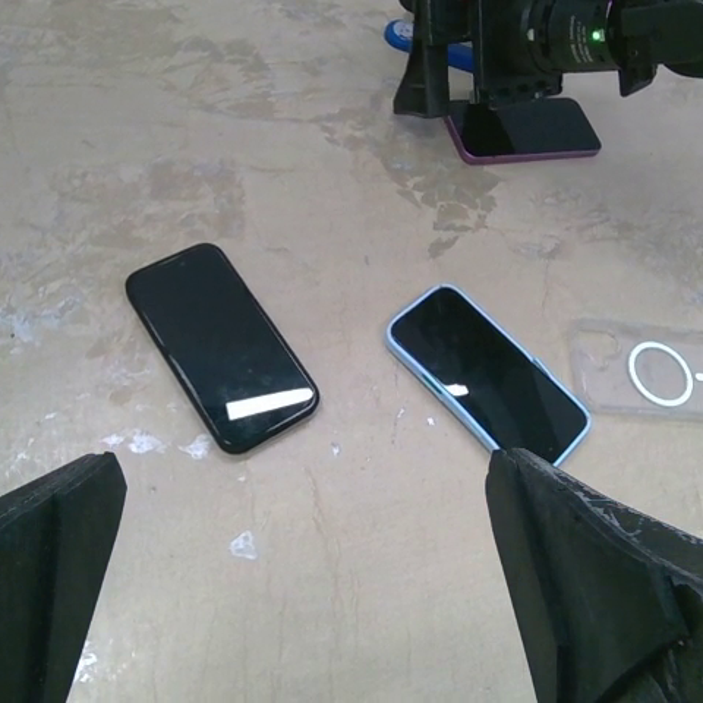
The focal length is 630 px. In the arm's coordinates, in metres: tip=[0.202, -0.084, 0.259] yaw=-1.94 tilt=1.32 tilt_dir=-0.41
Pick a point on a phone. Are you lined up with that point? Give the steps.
Phone: at (242, 377)
Where the gripper would land if it went straight down: (258, 598)
Error right in the image ≈ -0.019 m
Error up in the image ≈ 0.137 m
Image right, in the arm's axes = (cos(yaw), sin(yaw)) = (cos(-1.94), sin(-1.94)) = (-0.361, -0.933)
Image up, in the arm's axes = (-sin(yaw), cos(yaw)) = (0.933, -0.361)
Move = error right * image right + error up * image up = -0.019 * (-0.361, -0.933) + 0.137 * (0.933, -0.361) = (0.135, -0.032) m
Goal = tip + move = (0.202, -0.084) + (0.135, -0.032) = (0.337, -0.116) m
Length of the move = sqrt(0.135^2 + (-0.032)^2) = 0.139 m
Lined up (within 0.02 m)? 0.139 >= 0.02, so no
